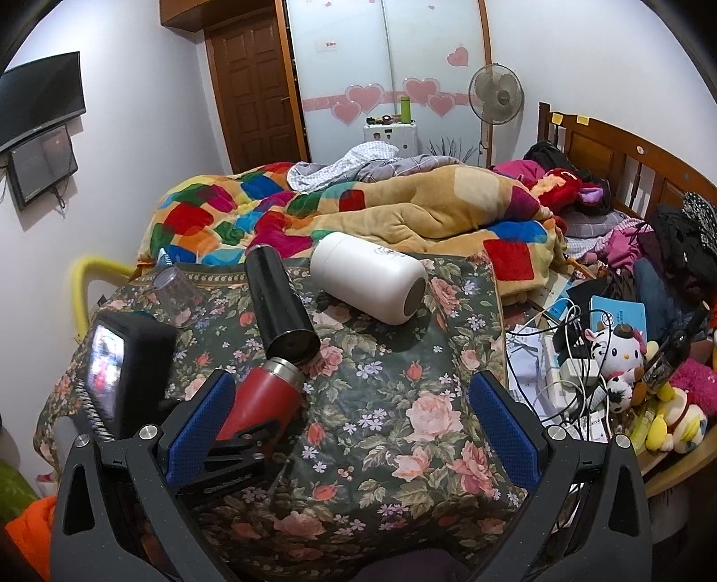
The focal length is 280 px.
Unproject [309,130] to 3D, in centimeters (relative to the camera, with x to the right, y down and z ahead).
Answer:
(-30.1, -126.3, 183.6)

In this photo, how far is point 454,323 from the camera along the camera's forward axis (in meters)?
0.374

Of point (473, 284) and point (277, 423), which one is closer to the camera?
point (277, 423)

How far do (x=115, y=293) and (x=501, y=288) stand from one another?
106.5cm

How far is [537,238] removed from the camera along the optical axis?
54.5 centimetres

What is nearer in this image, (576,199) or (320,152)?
(576,199)

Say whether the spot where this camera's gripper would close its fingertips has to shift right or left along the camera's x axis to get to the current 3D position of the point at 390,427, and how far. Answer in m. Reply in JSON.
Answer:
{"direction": "right", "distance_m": 0.039}

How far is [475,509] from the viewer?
0.179 metres

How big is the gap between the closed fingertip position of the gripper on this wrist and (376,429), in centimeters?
15.1

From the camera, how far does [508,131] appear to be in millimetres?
1497

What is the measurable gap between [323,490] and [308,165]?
111.0cm

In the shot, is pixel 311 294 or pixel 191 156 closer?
pixel 311 294

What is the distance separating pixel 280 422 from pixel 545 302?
0.660m

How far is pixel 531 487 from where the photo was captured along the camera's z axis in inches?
2.20

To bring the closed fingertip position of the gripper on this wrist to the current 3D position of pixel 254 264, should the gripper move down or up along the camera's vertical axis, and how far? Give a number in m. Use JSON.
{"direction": "up", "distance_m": 0.081}

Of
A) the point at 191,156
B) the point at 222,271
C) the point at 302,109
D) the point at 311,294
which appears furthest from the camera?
the point at 191,156

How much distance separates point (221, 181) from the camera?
3.059ft

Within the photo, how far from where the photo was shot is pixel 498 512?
17.5cm

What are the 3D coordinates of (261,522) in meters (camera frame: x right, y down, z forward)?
(-0.084, 0.217, 0.190)

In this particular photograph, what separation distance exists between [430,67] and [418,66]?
88mm

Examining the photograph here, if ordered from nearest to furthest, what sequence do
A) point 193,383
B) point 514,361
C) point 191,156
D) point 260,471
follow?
point 260,471
point 193,383
point 514,361
point 191,156

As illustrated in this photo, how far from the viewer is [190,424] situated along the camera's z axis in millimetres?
75

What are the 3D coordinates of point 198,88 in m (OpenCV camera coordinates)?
(-1.458, -2.009, 1.816)

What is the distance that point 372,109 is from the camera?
1714 millimetres

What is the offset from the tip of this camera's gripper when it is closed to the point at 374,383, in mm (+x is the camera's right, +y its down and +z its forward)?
(25, 56, 155)

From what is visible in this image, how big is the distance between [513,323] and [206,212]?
3.016 feet

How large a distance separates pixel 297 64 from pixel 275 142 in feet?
3.242
